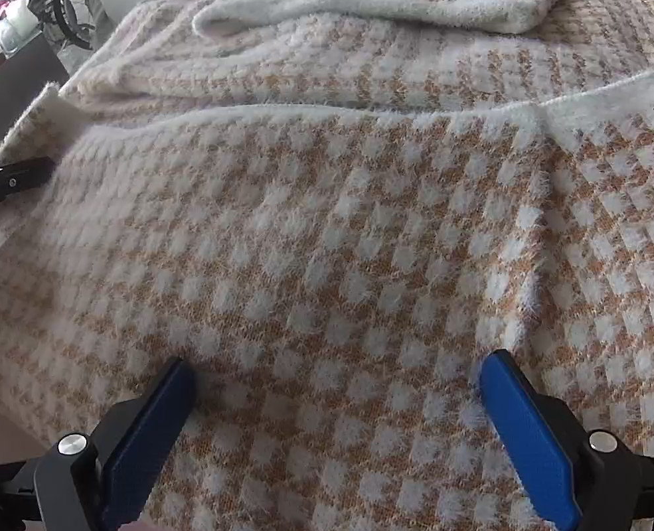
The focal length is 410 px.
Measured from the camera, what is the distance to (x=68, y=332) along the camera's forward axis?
126mm

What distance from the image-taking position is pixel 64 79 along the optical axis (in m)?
1.07

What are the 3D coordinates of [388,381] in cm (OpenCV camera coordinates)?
(1.7, 3.2, 10.8)

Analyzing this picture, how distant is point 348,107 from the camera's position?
15.2 cm

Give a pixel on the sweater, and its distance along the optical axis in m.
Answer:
(373,227), 0.125 m

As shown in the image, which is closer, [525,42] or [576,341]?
[576,341]

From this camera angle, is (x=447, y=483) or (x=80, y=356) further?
(x=80, y=356)

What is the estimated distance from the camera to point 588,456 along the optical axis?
63 mm

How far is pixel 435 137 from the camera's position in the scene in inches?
5.13

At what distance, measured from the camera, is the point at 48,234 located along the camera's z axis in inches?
6.53

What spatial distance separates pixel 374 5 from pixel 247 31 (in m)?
0.08

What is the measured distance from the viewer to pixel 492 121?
0.13 metres

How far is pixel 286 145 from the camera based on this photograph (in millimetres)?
140

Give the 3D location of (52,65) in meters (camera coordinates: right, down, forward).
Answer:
(-0.919, -0.655, 1.008)

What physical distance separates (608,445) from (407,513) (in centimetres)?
5.4

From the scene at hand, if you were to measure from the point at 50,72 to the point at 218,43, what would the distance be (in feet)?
4.18

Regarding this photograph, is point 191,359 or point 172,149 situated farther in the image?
point 172,149

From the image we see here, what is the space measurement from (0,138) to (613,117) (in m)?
1.50
